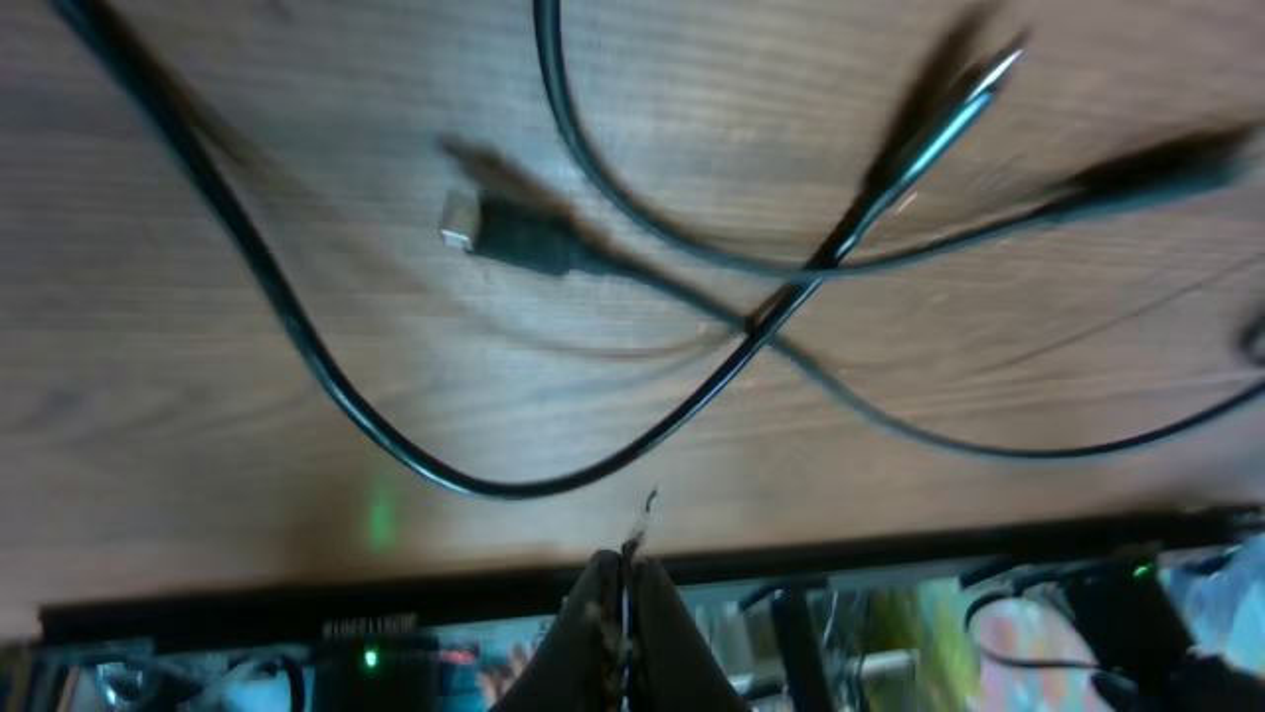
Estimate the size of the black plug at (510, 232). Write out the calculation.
Physical size ≈ 4.0 cm
Edge pixels: (442, 212), (609, 261)
Apparent size = √((609 − 442)² + (261 − 212)²) = 174 px
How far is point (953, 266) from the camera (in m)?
0.174
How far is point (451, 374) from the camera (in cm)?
18.5
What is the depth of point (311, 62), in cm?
10.2
